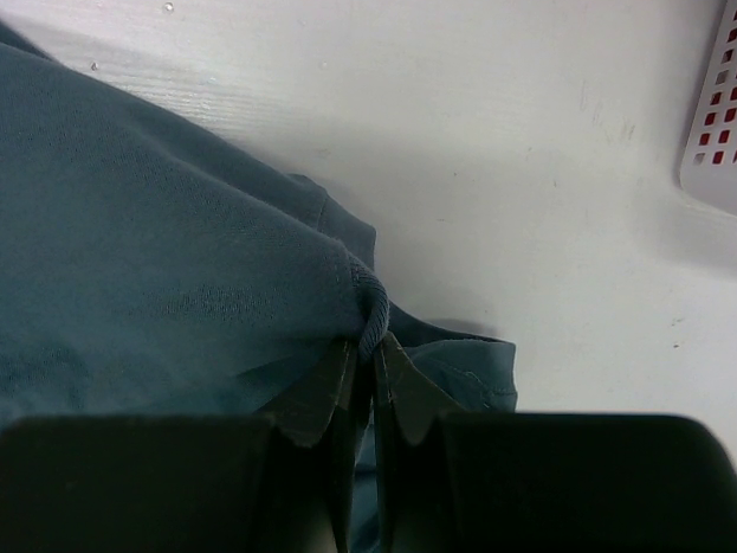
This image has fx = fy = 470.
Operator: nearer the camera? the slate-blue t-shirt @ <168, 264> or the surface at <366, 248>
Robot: The slate-blue t-shirt @ <168, 264>.
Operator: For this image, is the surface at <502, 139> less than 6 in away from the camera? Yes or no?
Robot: No.
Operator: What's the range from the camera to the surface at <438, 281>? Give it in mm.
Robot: Approx. 245 mm.
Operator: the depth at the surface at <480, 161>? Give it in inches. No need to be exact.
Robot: Approx. 9 in.
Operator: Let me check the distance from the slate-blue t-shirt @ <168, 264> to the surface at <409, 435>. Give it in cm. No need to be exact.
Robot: Approx. 13 cm.
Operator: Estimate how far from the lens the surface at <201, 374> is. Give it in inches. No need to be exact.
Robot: Approx. 7 in.
